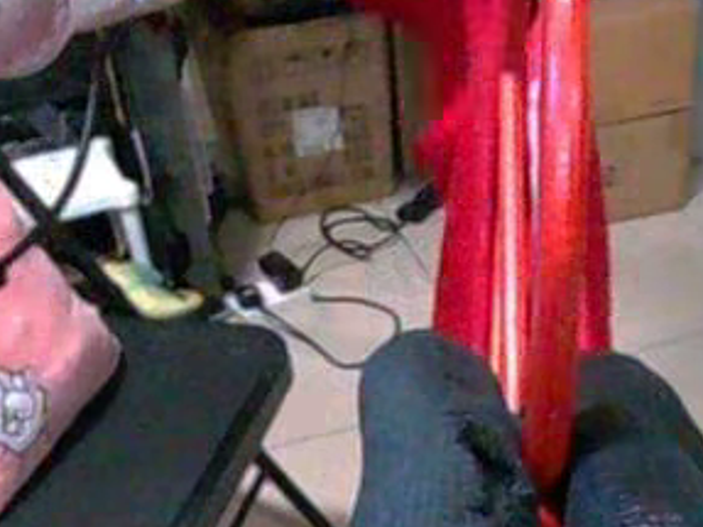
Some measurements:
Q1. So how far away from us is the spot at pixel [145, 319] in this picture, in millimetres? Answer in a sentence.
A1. The camera is separated from the spot at pixel [145, 319] by 1114 mm.

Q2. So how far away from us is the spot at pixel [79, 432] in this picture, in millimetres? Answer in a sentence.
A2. The camera is separated from the spot at pixel [79, 432] by 962 mm.

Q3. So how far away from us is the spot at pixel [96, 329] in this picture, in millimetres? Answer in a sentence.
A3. The camera is separated from the spot at pixel [96, 329] by 995 mm.

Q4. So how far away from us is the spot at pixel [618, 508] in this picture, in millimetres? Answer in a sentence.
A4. The camera is separated from the spot at pixel [618, 508] by 67 mm.

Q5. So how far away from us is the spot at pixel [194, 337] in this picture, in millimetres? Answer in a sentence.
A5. The camera is separated from the spot at pixel [194, 337] by 1083 mm.

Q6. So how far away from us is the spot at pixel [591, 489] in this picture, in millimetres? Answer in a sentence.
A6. The camera is separated from the spot at pixel [591, 489] by 70 mm.

